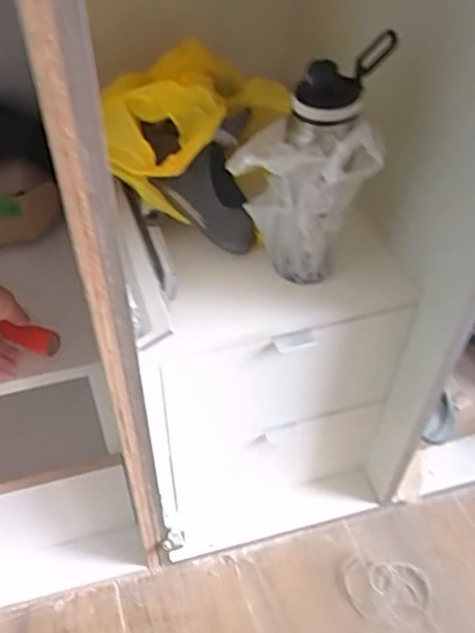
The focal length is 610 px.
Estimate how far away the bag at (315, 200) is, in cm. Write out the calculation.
Endpoints: (300, 120), (300, 284)
Actual size ≈ 18.9 cm
Apparent size = 284 - 120 = 164 px
Distance = focal length · actual size / apparent size = 610 · 18.9 / 164 = 70.3 cm
